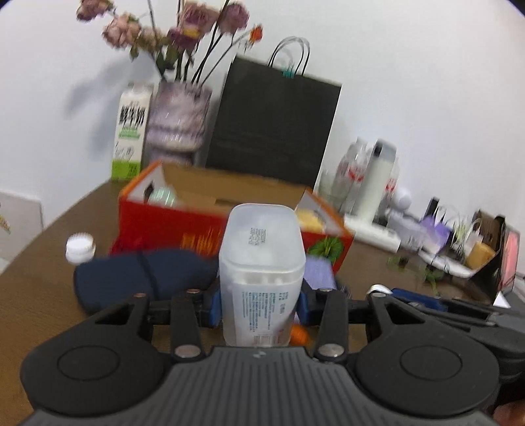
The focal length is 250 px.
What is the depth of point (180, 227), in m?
0.29
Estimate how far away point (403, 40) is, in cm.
52.7
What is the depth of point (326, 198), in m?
0.61
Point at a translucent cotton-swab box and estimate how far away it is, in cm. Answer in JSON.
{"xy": [261, 275], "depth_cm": 10.4}
